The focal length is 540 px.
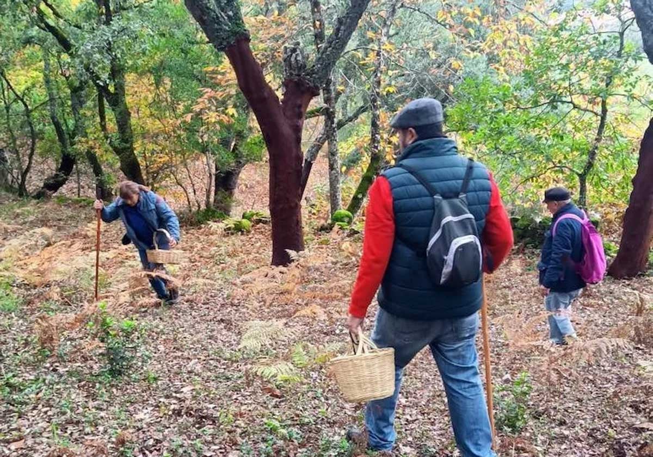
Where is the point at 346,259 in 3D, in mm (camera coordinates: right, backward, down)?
(351, -9469, 544)

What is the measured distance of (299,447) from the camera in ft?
12.8

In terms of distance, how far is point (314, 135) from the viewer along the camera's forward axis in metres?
24.1

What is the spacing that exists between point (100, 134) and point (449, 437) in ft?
46.9

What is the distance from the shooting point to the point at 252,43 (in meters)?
14.0

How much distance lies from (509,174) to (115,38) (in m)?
9.02

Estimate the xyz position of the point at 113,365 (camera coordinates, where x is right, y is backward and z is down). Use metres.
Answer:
(-2.01, -5.06, 1.30)

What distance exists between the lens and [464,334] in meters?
3.24

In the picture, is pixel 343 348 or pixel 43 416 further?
pixel 343 348

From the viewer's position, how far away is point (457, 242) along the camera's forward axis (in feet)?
9.50

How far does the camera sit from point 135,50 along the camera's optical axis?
12.1 m

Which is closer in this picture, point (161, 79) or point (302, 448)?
point (302, 448)

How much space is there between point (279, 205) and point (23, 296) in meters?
4.09

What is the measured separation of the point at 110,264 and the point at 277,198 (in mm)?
3241

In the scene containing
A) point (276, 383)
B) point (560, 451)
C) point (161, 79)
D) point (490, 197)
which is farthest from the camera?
point (161, 79)

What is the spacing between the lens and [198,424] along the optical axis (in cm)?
420

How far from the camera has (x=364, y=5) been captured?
26.6 feet

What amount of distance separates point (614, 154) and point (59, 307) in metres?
9.94

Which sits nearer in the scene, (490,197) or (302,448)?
(490,197)

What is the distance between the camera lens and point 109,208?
23.9 feet

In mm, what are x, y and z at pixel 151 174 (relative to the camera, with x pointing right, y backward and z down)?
(-4998, -15250, -1542)

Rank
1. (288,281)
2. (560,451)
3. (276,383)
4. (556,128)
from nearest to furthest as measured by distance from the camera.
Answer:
1. (560,451)
2. (276,383)
3. (288,281)
4. (556,128)

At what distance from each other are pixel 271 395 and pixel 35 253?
23.2 feet
